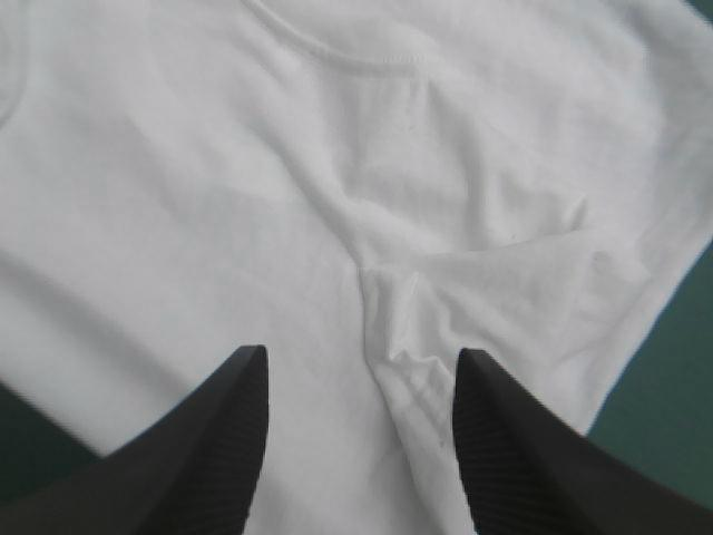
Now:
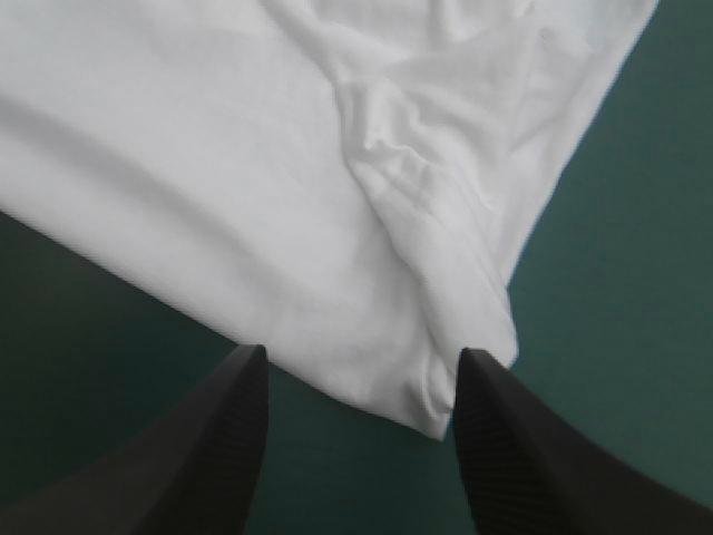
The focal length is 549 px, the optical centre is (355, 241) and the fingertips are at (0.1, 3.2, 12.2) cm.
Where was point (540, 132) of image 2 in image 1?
[584, 352]
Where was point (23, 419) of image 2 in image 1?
out of view
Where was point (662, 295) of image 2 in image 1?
out of view
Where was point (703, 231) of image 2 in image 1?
out of view
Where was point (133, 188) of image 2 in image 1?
[129, 368]
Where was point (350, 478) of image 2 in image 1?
out of view
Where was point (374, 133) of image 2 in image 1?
[400, 340]
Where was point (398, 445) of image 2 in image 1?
out of view
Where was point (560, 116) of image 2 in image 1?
[608, 338]
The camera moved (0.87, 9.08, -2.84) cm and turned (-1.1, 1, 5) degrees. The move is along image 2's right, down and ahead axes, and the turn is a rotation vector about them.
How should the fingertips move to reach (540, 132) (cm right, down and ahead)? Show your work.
Same point in image 1: (584, 352)
Lens distortion: small
Corrected for the turn = (584, 352) rotated by (1.1, -1, -5) degrees = (580, 321)
Shift in y = 321 - 132 = 189 px
Pixels from centre = 321 - 241 = 80 px
Depth = (focal length × move down - pixels from centre × move ahead) / shift = (549 × 9.08 - 80 × (-2.84)) / 189 = (4984.92 - (-227.2)) / 189 = 5212.12 / 189 = 27.6 cm
Right of the camera = (x - centre x) × depth / focal length = (540 - 355) × 27.6 / 549 = 9.3 cm
Down from the camera = (y - centre y) × depth / focal length = (132 - 241) × 27.6 / 549 = -5.5 cm
From the fingertips = (right, down, depth) - fingertips = (9.3, -5.5, 27.6) - (0.1, 3.2, 12.2) = (9.2, -8.7, 15.4) cm
Between the fingers? no
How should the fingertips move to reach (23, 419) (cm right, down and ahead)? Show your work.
Same point in image 1: out of view, so can't triangulate
Estimated depth ≈ 27.3 cm
Right of the camera ≈ -16.3 cm
Down from the camera ≈ 8.8 cm
From the fingertips = (right, down, depth) - fingertips = (-16.3, 8.8, 27.3) - (0.1, 3.2, 12.2) = (-16.4, 5.6, 15.1) cm
Between the fingers? no
